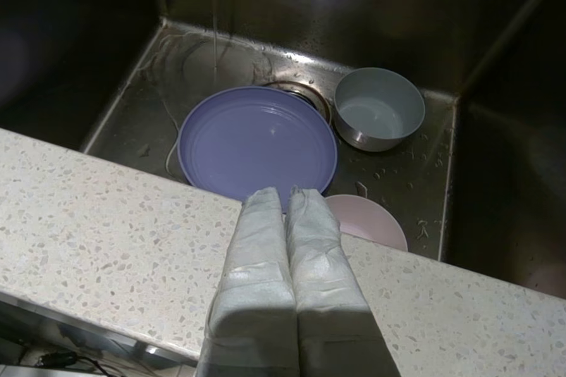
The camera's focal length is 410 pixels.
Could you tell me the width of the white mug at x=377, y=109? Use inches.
Somewhere near 4.7 in.
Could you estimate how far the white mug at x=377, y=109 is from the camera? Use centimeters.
It's roughly 56.3 cm from the lens.
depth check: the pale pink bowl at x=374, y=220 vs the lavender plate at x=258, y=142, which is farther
Farther: the lavender plate
